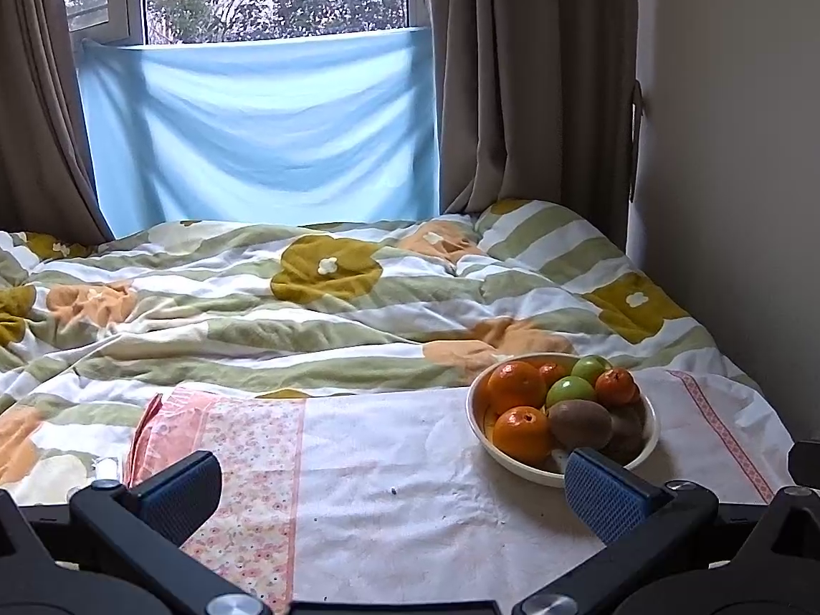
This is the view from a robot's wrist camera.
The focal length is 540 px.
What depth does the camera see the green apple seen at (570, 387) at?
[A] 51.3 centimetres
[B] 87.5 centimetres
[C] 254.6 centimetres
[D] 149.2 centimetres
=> [A]
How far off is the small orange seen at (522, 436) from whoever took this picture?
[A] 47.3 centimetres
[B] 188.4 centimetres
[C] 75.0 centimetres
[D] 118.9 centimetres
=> [A]
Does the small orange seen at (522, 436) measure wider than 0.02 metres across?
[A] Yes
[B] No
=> [A]
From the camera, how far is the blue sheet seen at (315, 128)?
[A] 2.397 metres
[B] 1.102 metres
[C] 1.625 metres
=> [C]
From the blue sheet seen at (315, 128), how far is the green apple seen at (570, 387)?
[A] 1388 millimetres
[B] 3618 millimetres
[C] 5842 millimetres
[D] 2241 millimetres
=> [A]
